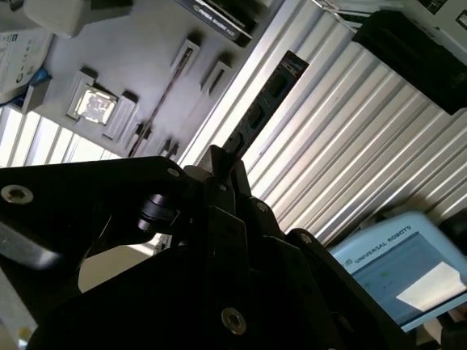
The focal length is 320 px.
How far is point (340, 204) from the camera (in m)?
0.415
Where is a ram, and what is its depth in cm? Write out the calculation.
Pixel: (268, 99)
Endpoints: (231, 152), (298, 58)
Apparent span = √((298 − 231)² + (152 − 58)²) = 115 px
Physical span ≈ 5.0 cm
Distance = focal length × physical span ÷ apparent span = 320 × 5.0 ÷ 115 = 13.9 cm
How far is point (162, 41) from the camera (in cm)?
31.2
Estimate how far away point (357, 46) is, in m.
0.316
